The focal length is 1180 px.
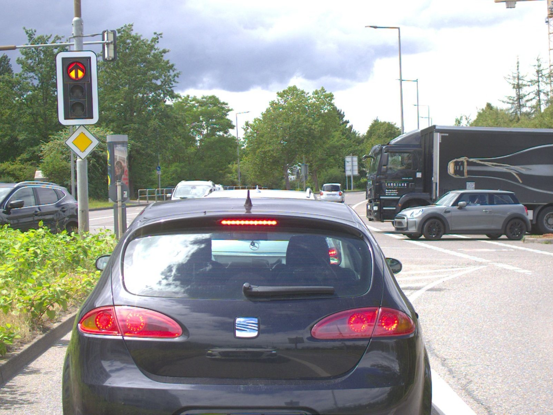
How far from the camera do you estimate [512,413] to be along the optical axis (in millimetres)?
8047

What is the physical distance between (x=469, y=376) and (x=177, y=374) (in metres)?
5.10

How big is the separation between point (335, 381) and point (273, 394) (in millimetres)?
276

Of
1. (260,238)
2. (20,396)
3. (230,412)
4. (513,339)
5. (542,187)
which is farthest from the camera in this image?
(542,187)

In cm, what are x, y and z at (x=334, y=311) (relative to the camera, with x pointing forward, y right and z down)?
(518, 25, 45)

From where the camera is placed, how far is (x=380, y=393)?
509cm

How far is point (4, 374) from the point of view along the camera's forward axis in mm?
8770

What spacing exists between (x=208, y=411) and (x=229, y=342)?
0.30 meters

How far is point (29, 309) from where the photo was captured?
434 inches

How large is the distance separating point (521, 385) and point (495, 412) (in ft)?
4.12

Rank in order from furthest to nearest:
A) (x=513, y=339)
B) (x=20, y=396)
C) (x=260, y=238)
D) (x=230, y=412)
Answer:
1. (x=513, y=339)
2. (x=20, y=396)
3. (x=260, y=238)
4. (x=230, y=412)

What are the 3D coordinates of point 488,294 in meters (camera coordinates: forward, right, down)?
(17.05, 3.04, 1.24)

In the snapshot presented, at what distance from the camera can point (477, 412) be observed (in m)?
8.17

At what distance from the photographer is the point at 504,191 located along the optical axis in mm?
33885

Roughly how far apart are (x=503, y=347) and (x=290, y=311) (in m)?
6.96

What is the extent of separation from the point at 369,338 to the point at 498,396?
153 inches

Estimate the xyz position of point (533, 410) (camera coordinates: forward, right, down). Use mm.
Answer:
(8221, 1773, 1394)

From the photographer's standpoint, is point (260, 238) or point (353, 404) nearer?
point (353, 404)

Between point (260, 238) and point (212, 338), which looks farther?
point (260, 238)

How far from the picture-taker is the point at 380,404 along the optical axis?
5.08m

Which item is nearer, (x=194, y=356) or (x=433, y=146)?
(x=194, y=356)

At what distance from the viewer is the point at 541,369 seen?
397 inches

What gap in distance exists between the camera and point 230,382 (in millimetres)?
5068
